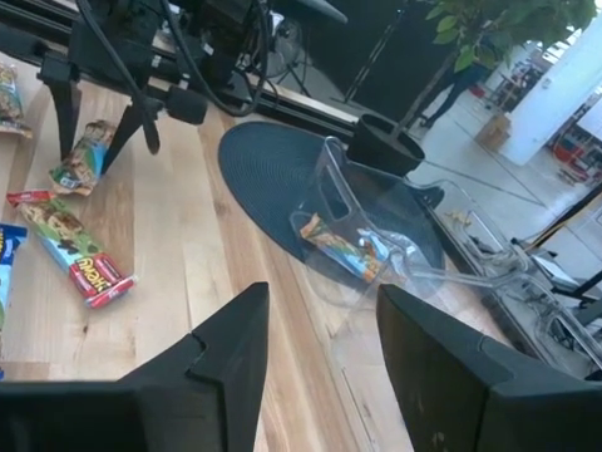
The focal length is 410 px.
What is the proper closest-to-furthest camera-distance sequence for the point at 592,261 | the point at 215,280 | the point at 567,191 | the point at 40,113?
the point at 215,280 < the point at 40,113 < the point at 592,261 < the point at 567,191

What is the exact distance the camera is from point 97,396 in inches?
1.35

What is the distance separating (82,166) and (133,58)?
0.357 feet

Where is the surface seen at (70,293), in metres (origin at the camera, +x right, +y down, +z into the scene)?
(-0.167, 0.049, 0.288)

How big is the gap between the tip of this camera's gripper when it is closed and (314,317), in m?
0.299

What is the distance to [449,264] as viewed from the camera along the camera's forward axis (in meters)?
0.639

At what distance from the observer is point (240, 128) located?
62.7 cm

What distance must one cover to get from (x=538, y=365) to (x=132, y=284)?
28.9 centimetres

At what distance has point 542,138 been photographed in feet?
15.071

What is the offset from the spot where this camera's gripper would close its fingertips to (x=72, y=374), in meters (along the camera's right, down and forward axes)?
(-0.150, 0.074, 0.139)

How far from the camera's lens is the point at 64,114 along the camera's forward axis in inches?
14.77

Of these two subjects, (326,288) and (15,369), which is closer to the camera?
(15,369)

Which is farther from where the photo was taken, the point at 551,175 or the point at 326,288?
the point at 551,175

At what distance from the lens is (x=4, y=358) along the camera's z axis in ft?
0.771

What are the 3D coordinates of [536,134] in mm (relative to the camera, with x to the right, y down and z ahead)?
(2624, -1015, 4635)

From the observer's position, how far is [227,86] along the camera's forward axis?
2.215ft

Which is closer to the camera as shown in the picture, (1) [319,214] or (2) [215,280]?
(2) [215,280]

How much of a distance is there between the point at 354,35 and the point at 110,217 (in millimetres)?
3827

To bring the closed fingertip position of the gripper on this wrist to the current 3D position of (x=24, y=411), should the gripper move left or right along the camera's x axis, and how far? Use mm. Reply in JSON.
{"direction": "left", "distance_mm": 31}

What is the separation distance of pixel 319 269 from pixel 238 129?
0.914 feet

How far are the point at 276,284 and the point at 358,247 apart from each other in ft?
0.295

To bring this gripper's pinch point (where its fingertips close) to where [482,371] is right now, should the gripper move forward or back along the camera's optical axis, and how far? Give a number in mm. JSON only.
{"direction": "back", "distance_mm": 47}

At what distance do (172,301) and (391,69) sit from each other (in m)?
3.735

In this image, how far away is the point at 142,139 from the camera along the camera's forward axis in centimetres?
47.7

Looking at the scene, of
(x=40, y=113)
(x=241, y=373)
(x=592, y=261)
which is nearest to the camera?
(x=241, y=373)

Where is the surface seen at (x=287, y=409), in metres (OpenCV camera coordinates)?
(-0.010, 0.140, 0.308)

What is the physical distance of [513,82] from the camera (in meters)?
4.747
